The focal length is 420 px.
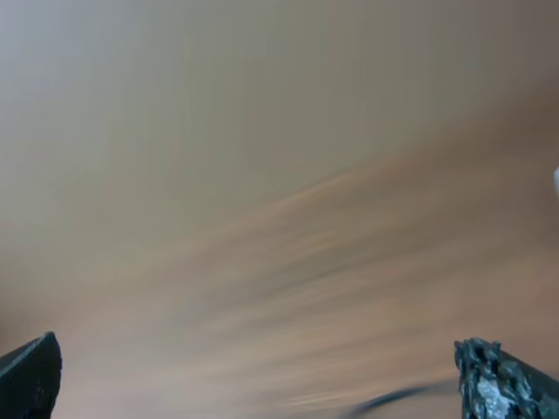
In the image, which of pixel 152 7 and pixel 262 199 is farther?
pixel 262 199

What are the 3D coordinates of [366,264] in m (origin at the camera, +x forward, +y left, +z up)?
(0.422, -0.087, -0.055)

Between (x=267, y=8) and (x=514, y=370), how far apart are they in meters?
0.544

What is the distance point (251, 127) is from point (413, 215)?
0.290 m

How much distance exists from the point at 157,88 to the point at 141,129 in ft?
0.247

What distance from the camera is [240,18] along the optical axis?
54.5 cm

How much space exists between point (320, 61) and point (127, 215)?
1.411 feet

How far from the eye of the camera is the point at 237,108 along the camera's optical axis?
0.612 meters

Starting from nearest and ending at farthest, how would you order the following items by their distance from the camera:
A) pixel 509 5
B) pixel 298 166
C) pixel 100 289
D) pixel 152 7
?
1. pixel 509 5
2. pixel 152 7
3. pixel 298 166
4. pixel 100 289

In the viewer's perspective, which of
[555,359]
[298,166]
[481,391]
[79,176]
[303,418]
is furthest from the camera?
[79,176]

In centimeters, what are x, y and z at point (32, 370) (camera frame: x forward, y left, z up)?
(8.1, 4.9, -3.2)

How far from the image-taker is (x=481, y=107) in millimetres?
530

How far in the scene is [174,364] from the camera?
484mm

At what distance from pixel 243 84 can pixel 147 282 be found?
1.305 ft

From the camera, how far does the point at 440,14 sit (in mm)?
518

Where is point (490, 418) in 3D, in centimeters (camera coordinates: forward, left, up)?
(8.6, -4.3, -4.2)

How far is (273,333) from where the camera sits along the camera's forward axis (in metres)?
0.422

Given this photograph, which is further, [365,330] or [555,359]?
[365,330]

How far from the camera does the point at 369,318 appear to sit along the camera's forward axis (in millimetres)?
360

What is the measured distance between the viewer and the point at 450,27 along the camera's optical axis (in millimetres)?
525

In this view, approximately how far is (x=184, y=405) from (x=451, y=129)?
0.448 metres

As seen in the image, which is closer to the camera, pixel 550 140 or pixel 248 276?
pixel 550 140

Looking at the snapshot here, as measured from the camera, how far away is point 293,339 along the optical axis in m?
0.396
